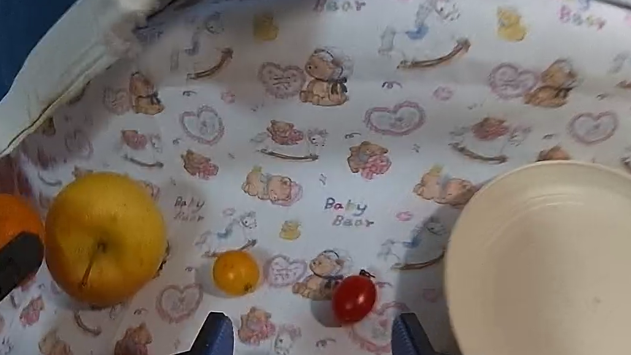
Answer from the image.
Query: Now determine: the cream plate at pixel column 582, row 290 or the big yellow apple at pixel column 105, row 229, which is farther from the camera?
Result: big yellow apple
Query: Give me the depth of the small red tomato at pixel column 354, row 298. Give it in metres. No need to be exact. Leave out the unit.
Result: 0.20
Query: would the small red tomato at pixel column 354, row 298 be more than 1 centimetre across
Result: yes
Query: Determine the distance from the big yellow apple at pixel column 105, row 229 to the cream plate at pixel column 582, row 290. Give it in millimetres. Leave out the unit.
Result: 286
